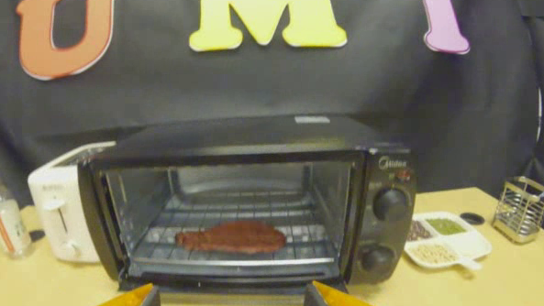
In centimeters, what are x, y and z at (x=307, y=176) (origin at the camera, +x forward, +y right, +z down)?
(50.8, 6.2, 4.6)

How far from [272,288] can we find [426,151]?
59.9cm

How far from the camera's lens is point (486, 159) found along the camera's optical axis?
715 mm

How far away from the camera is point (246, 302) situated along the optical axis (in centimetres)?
29.8

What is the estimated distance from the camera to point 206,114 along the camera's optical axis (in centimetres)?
62.5

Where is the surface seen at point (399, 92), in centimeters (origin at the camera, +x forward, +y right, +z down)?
(66.2, 31.4, -17.4)

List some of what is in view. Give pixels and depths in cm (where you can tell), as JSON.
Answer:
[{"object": "utensil", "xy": [521, 206]}, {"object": "round wooden table", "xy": [539, 298]}, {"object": "black toaster oven", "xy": [246, 202]}, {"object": "white toaster", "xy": [58, 215], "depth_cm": 32.0}, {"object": "small bottle", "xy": [4, 211], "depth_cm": 31.4}]

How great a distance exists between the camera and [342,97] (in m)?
0.65

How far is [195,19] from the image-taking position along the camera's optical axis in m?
0.59

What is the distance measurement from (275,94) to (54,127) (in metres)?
0.54

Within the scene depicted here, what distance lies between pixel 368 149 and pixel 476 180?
2.340 feet

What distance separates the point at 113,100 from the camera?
59.0 cm

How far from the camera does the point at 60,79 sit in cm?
55.5

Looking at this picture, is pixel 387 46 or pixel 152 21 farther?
pixel 387 46

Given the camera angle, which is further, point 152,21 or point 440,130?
point 440,130

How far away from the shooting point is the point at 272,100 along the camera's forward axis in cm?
63.8

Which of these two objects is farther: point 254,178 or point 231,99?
point 231,99

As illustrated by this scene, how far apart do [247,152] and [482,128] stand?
2.557 ft
